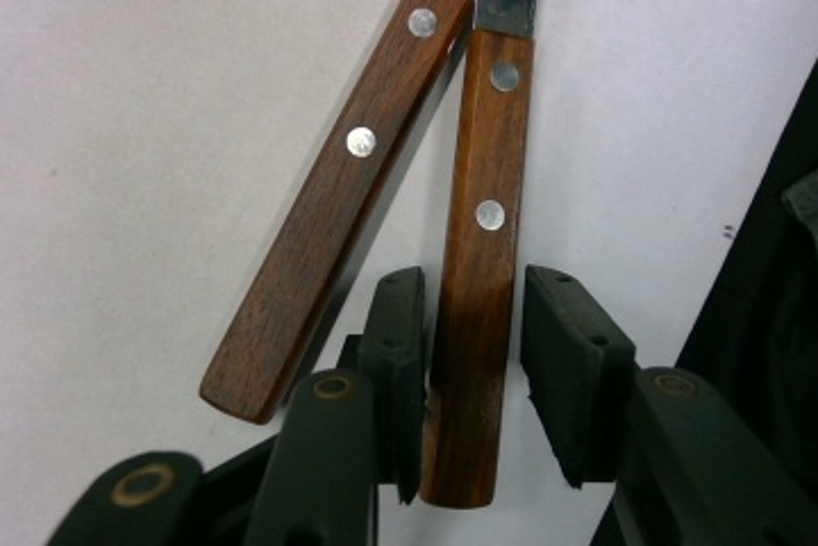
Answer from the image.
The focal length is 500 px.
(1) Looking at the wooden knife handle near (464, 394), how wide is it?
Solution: Roughly 0.5 in.
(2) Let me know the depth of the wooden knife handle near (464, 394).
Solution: Roughly 3.6 in.
